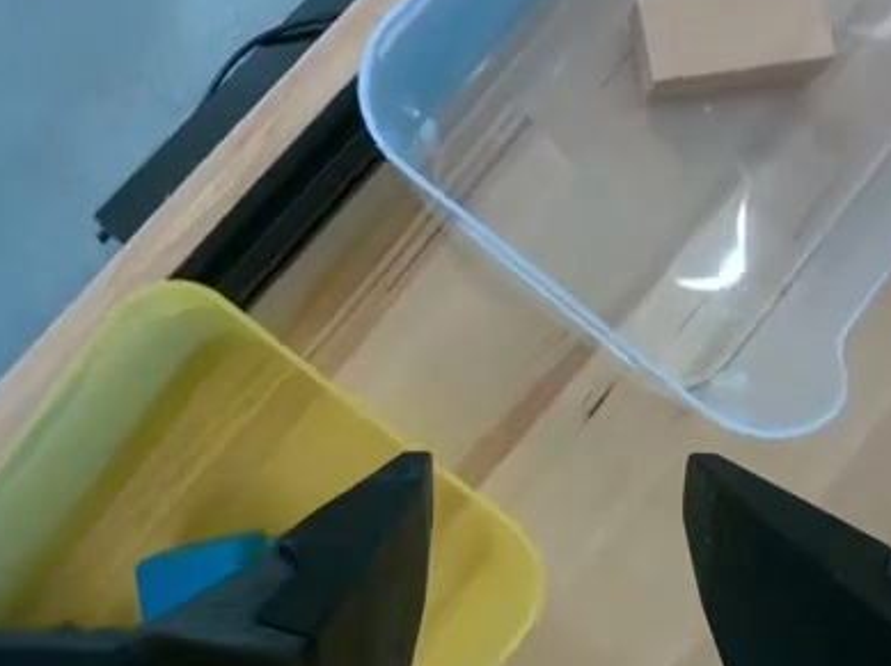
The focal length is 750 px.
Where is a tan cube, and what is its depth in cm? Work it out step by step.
Location: (736, 35)
Edges: (638, 46), (830, 26)
Size in the image = sqrt((830 - 638)^2 + (46 - 26)^2) = 193 px
Actual size: about 6.2 cm
Distance = focal length * actual size / size in the image = 750 * 6.2 / 193 = 24.1 cm
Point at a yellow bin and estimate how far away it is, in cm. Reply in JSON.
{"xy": [191, 442], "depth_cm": 23.9}
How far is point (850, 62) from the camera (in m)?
0.254
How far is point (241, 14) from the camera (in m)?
1.108
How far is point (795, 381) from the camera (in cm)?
24.7
